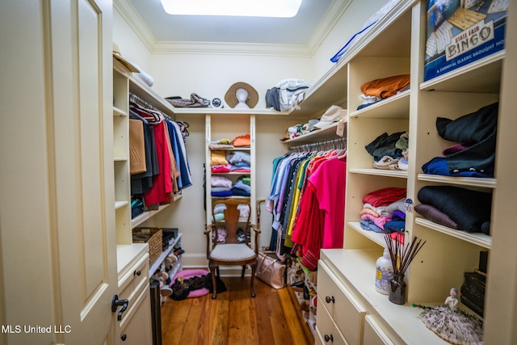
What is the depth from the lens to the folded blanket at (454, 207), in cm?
69.7
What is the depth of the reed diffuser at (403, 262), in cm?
84.5
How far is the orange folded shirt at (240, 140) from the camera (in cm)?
273.0
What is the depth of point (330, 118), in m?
1.609
